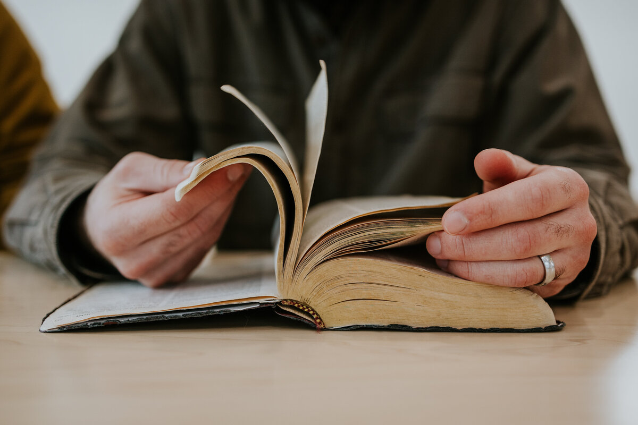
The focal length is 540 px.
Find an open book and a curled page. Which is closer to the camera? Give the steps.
Open book: at (319, 261), depth ≈ 30.1 cm
Curled page: at (313, 133), depth ≈ 35.7 cm
Compare the depths: 30.1 < 35.7
Answer: open book
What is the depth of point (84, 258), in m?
0.401
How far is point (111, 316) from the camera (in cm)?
29.7
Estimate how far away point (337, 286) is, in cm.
30.3
